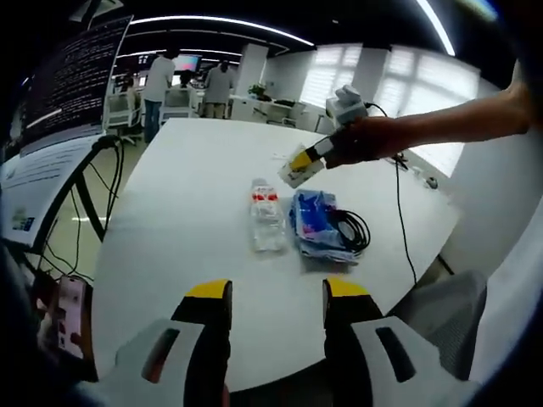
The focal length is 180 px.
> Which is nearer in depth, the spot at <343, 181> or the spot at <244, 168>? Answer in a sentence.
The spot at <244, 168> is nearer the lens.
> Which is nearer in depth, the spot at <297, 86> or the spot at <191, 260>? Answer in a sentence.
The spot at <191, 260> is nearer the lens.
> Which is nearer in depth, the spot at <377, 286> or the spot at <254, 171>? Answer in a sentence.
The spot at <377, 286> is nearer the lens.
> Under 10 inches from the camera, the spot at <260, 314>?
Yes.
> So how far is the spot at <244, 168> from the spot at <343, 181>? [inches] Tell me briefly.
~14.1 inches
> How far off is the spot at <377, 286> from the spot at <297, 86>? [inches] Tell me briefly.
219.5 inches or so.
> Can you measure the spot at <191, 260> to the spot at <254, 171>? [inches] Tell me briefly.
Looks like 13.2 inches.
